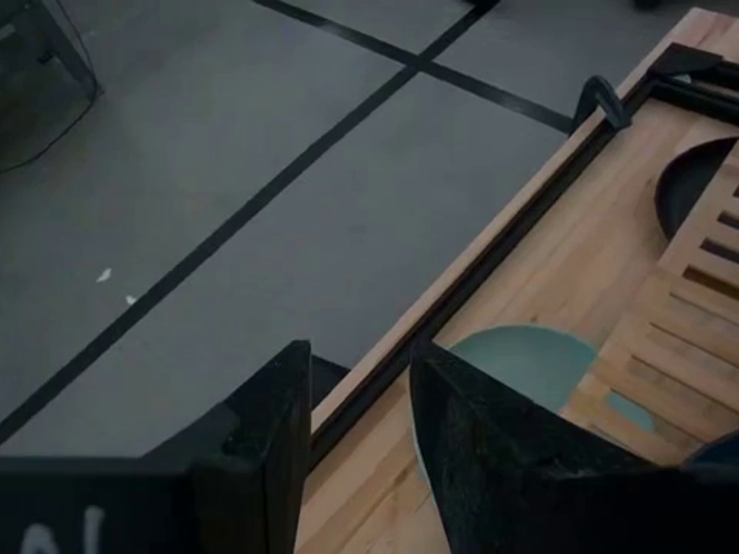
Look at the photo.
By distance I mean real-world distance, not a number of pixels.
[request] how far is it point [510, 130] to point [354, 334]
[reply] Around 3.1ft
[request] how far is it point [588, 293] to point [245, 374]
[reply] Around 3.7ft
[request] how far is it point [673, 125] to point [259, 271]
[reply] Around 4.1ft
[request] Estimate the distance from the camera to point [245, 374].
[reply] Around 4.7ft
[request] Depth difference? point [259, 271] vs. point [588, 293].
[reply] Around 3.6ft
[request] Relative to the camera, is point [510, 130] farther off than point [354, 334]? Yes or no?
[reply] Yes
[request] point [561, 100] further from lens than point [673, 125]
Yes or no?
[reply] Yes
